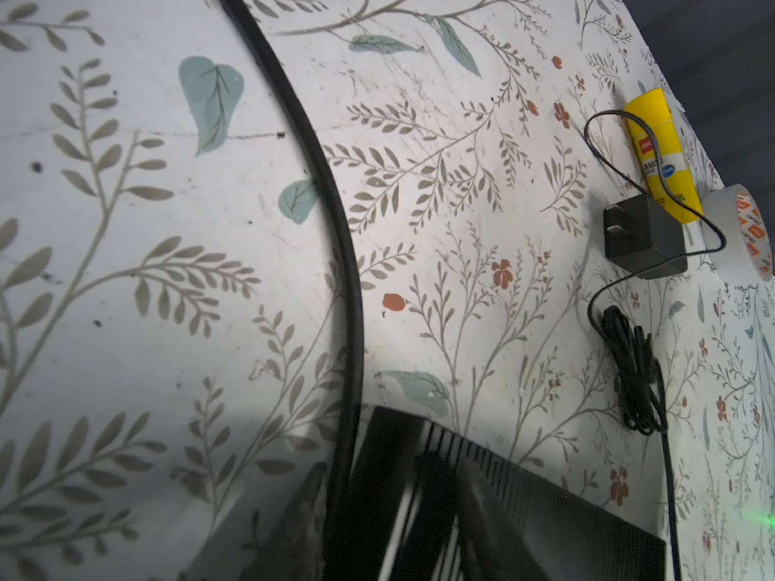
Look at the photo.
Query: Estimate the black power adapter at x=643, y=233's real width, not how big it looks in the image.
Result: 52 millimetres
Query: Farther one, the black power adapter at x=643, y=233 or the yellow glue stick?
Result: the yellow glue stick
Query: Estimate the distance from the camera to the tape roll.
Result: 303 millimetres
